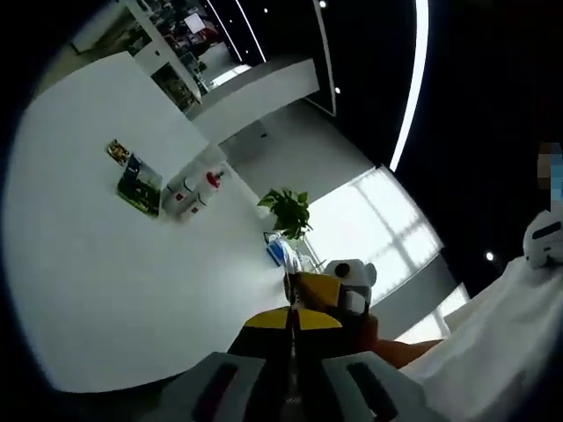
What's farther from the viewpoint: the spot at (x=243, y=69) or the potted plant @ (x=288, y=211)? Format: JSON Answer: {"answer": "spot at (x=243, y=69)"}
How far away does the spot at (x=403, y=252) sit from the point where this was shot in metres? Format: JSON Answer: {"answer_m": 2.28}
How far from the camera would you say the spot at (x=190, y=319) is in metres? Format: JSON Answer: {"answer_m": 0.25}
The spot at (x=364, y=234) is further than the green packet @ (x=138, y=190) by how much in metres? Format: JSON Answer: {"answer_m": 2.20}
